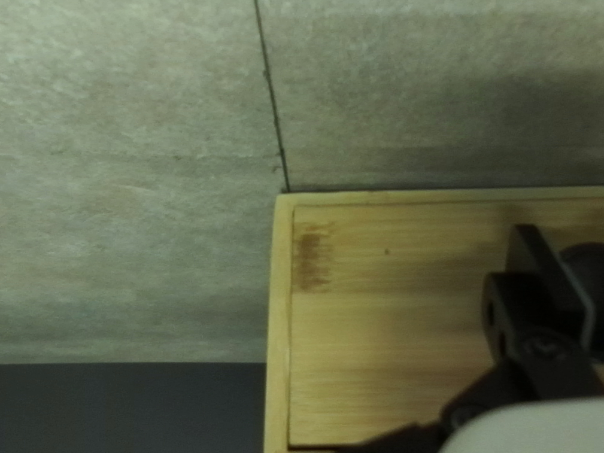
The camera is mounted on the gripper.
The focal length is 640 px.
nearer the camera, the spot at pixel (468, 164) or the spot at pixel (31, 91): spot at pixel (31, 91)
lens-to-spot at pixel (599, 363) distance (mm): 147
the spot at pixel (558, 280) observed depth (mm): 125
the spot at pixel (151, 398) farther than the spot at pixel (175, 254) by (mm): 221
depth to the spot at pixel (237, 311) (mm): 338
